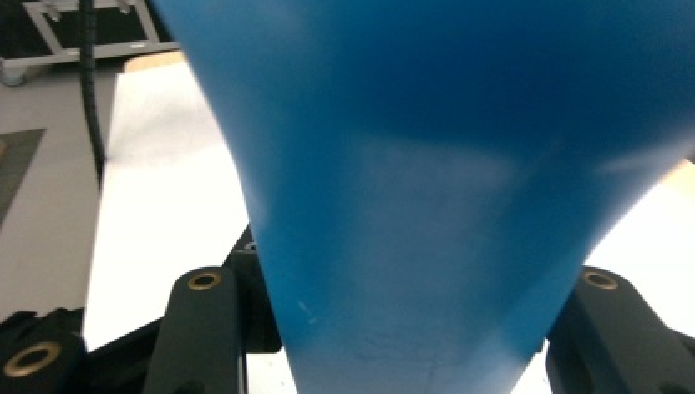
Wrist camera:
**I need to know which is nearer the camera, the blue bottle near (411,204) or pixel (154,281).**
The blue bottle near (411,204).

**From this vantage point, how far off is pixel (147,37)? Use mm.**
Around 1629 millimetres.

**Estimate depth: pixel (199,116). Use mm.**
Around 419 millimetres.

**Tell me which of pixel (451,232) and pixel (199,299) is more distant from the lens.**
Pixel (199,299).

**Which is more close to camera, pixel (318,321) or pixel (154,40)?**
Pixel (318,321).

**Estimate how far pixel (154,281) lies from pixel (318,321) in the physical scene. Use mm.**
Around 256 millimetres.

